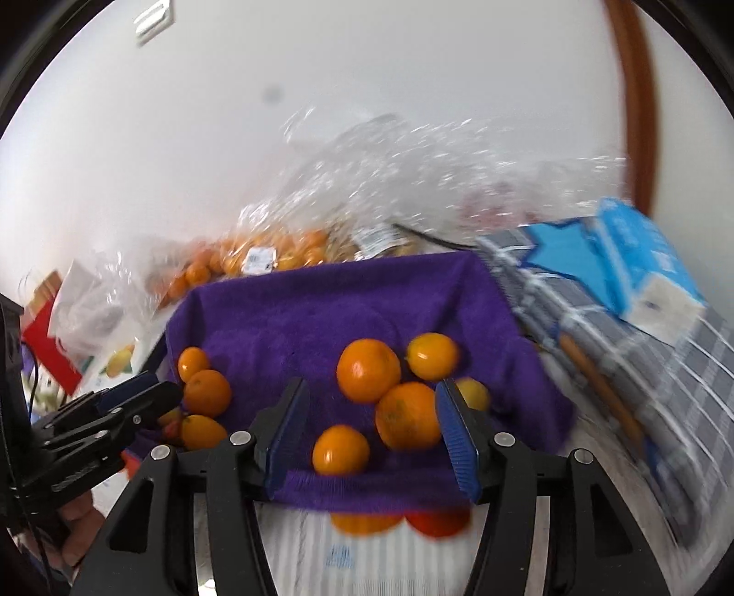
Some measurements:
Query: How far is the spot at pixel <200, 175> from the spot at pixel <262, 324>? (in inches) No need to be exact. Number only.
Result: 12
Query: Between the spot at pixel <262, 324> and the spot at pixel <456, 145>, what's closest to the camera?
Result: spot at pixel <262, 324>
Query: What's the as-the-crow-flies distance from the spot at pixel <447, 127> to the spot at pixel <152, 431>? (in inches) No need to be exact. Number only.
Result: 19
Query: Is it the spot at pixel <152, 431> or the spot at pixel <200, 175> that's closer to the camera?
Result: spot at pixel <152, 431>
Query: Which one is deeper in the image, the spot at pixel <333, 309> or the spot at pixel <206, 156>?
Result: spot at pixel <206, 156>
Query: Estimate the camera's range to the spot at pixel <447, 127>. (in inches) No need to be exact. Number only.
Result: 13
